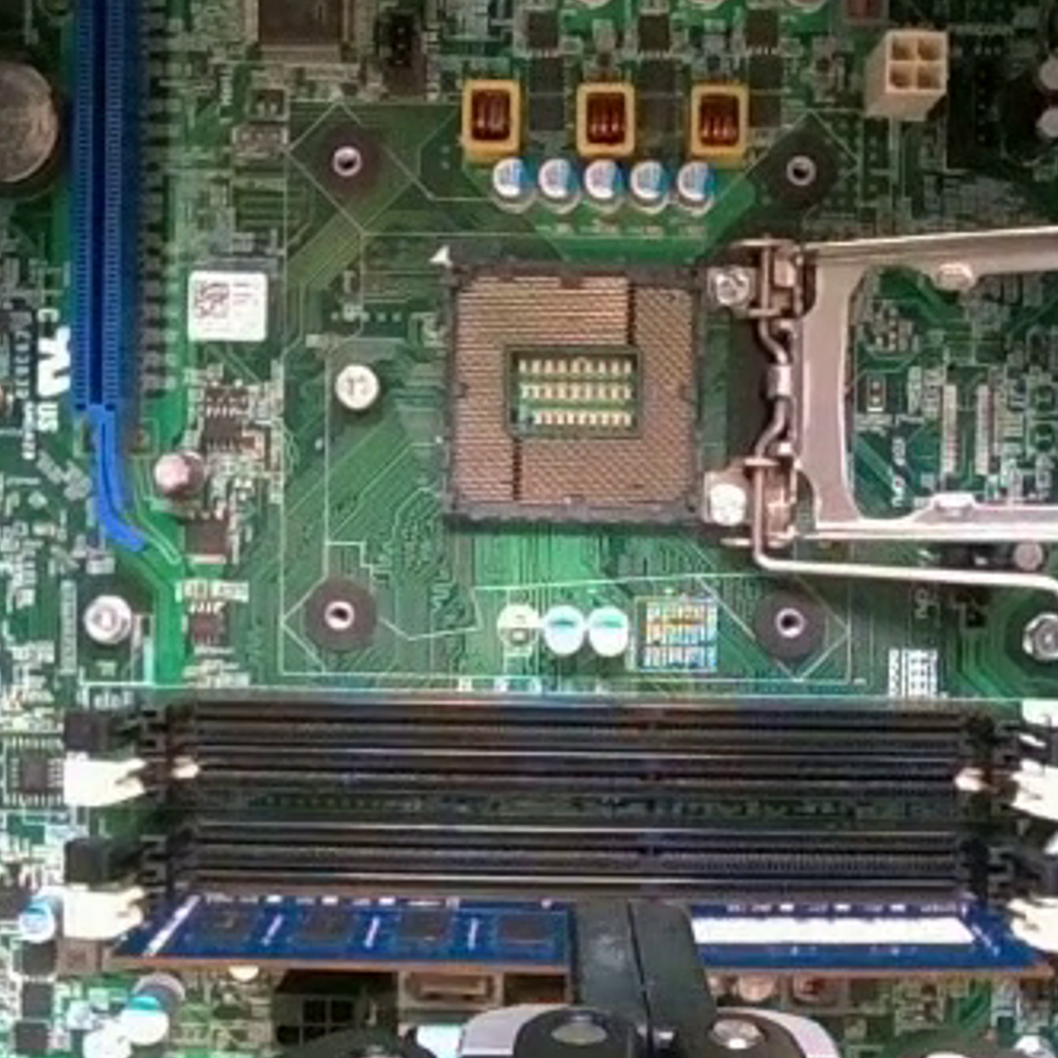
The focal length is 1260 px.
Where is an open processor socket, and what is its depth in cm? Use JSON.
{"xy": [575, 396], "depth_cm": 20.9}
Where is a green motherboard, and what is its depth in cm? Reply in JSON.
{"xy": [317, 476], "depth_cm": 21.0}
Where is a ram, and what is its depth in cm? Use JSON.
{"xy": [384, 932], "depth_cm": 19.3}
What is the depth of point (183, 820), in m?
0.21
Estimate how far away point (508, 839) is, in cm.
20.8
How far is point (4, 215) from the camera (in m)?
0.21
